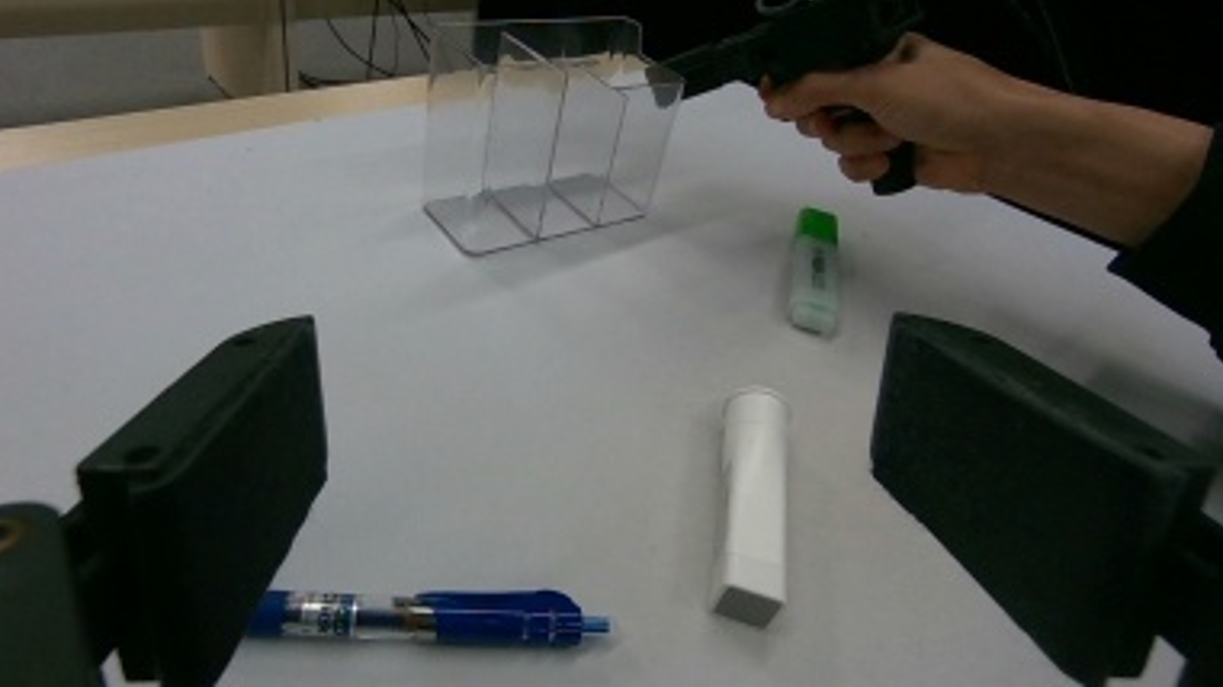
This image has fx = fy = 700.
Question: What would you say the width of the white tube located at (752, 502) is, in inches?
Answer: I'd put it at 0.8 in.

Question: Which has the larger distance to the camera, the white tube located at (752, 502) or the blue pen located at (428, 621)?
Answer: The farther one is the white tube.

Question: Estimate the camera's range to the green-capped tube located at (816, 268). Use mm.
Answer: About 381 mm from the camera.

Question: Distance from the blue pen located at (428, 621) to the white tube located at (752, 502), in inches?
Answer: Roughly 4.4 in.

